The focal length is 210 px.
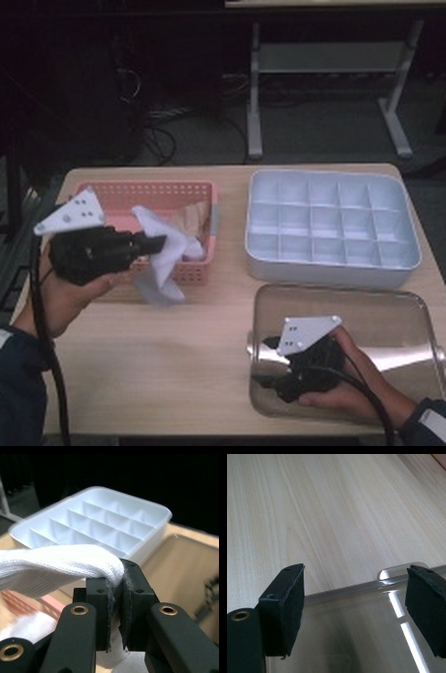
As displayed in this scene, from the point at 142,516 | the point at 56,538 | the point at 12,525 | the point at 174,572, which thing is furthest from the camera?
the point at 12,525

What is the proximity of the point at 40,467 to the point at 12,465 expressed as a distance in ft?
2.693

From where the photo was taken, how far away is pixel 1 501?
1762 mm

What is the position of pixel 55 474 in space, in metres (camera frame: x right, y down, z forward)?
(-0.414, -0.681, 1.581)

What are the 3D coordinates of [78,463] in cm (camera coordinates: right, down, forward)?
(-21.6, -70.5, 145.9)

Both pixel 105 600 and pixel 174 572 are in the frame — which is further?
pixel 174 572

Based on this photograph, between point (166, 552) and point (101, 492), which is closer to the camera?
point (166, 552)

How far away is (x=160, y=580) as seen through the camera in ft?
1.460

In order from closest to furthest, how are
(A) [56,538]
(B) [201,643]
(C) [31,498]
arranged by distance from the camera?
(B) [201,643] < (A) [56,538] < (C) [31,498]

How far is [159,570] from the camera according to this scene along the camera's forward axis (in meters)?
0.468

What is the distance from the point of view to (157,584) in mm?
437

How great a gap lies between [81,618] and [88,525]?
0.458 metres

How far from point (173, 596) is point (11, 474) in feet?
7.515

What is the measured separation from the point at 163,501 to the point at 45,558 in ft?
3.924

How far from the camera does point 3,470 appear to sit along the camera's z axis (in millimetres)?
2023

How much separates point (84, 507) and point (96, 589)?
520 mm

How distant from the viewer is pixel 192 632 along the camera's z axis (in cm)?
6.2

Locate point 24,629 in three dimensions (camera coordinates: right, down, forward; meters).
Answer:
(-0.105, 0.082, 0.253)

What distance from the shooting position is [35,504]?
2.092 metres

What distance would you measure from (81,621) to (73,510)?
19.87 inches

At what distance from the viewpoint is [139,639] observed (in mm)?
82

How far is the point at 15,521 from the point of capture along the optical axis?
70.90 inches

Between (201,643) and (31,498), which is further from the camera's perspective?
(31,498)
